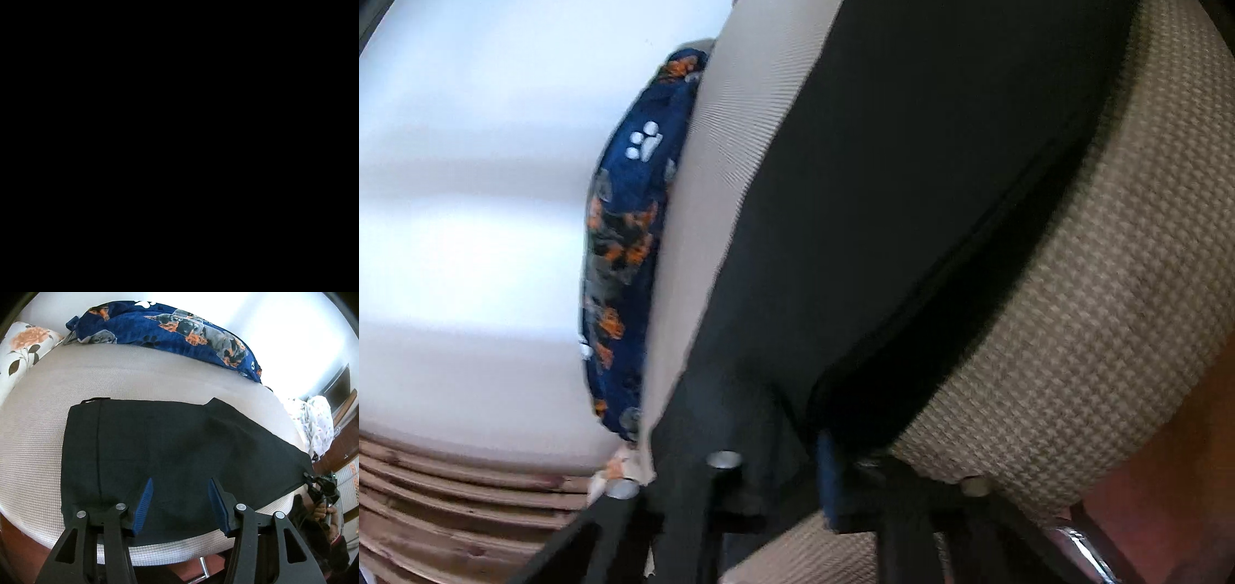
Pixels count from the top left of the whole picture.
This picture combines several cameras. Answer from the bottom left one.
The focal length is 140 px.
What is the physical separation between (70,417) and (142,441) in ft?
0.317

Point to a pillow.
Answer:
[24, 348]

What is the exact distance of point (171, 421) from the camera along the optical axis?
0.642 feet

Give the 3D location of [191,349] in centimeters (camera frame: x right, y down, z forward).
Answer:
(3.9, -32.8, 40.1)

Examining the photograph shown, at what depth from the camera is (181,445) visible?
189 millimetres

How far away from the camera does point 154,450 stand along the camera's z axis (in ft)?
0.548

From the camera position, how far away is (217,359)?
1.478 feet

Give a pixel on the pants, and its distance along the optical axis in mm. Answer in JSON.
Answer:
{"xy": [170, 449], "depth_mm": 179}

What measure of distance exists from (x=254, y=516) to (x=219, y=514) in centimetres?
2.5

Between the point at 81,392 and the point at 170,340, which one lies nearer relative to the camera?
the point at 81,392

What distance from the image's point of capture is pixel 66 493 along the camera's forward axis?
0.310 ft

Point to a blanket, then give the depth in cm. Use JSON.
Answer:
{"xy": [170, 330], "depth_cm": 33.9}

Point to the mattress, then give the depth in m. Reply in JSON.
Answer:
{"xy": [139, 377], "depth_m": 0.269}

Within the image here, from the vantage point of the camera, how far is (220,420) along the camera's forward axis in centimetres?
25.5

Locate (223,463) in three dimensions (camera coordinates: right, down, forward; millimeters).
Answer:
(69, 31, 211)

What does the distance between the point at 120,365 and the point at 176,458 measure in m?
0.269

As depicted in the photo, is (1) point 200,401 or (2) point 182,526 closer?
(2) point 182,526

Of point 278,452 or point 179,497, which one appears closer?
point 179,497

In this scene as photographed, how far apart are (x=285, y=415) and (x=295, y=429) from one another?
10.4 centimetres

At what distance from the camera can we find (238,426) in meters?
0.275

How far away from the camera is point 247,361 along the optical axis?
1.569 feet
